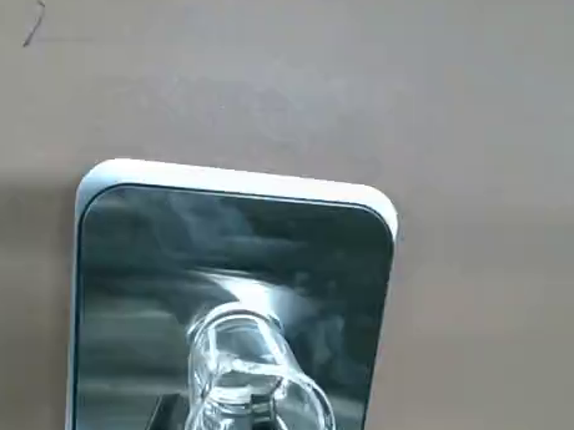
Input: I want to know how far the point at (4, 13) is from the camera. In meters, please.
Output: It's roughly 0.20 meters from the lens.
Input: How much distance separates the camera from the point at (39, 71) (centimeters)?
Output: Approximately 21 centimeters.
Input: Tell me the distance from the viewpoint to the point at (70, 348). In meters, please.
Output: I'd estimate 0.20 meters.
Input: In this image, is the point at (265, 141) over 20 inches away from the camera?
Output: No
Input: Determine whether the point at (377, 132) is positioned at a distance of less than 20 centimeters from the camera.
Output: No
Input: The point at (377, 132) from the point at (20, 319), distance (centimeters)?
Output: 19 centimeters or so.
